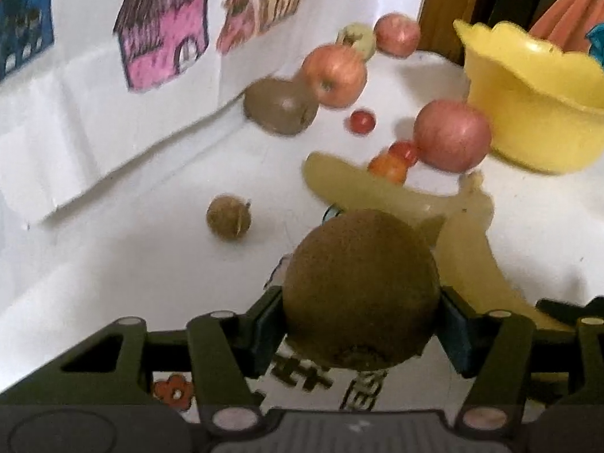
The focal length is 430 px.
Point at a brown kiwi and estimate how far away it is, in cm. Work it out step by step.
Location: (281, 105)
Edge pixels: (243, 103), (317, 109)
Span in pixels = √((317 - 243)² + (109 - 103)²) = 74 px
Physical span ≈ 6.5 cm
Depth = focal length × physical span / span in pixels = 430 × 6.5 / 74 = 37.8 cm
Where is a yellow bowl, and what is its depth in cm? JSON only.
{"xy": [556, 111], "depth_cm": 33.8}
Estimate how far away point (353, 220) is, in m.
0.150
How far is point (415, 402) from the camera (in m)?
0.201
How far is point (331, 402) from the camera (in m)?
0.193
